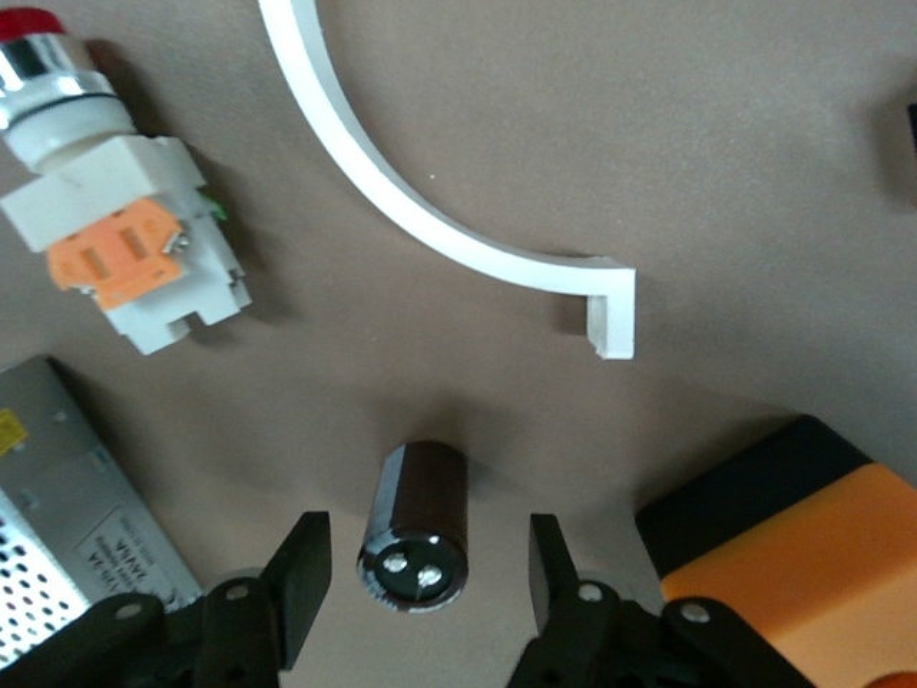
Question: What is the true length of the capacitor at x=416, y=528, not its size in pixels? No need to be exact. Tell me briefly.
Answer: I make the capacitor at x=416, y=528 about 5 centimetres.

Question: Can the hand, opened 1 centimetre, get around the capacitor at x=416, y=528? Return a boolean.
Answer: False

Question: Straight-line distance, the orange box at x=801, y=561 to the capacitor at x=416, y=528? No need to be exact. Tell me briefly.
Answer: They're about 10 centimetres apart.

